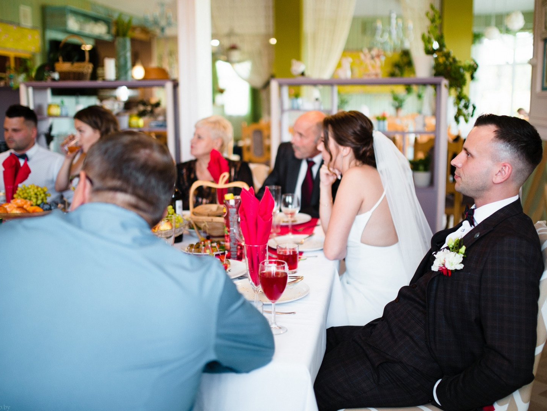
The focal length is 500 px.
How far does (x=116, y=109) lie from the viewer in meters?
5.79

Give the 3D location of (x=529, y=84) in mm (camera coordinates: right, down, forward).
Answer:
(5671, -2682, 11181)

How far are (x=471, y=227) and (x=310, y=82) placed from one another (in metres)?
4.17

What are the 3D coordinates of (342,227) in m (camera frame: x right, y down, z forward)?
(0.30, 0.10, 2.22)

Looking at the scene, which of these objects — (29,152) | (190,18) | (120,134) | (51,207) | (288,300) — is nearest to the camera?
(120,134)

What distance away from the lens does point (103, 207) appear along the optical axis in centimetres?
101

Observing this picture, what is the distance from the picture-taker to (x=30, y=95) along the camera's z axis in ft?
18.4

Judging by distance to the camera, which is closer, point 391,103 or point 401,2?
point 401,2

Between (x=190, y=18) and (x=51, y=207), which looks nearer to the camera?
(x=51, y=207)

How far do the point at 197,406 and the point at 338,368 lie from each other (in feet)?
1.69

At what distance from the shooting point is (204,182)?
2.45m

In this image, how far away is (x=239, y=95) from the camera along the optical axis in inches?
528

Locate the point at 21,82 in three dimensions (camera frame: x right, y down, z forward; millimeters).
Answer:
(-2932, -1434, 5874)

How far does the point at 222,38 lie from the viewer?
10907mm

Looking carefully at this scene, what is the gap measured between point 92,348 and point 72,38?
9.59m

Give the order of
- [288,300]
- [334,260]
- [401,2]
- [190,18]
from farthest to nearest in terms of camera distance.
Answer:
1. [401,2]
2. [190,18]
3. [334,260]
4. [288,300]

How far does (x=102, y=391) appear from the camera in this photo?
3.24 feet

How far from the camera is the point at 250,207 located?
168 centimetres

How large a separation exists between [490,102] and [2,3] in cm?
976

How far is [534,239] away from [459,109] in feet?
13.8

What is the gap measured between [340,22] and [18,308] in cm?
950

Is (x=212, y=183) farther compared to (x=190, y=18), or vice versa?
(x=190, y=18)

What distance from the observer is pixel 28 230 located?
3.33ft
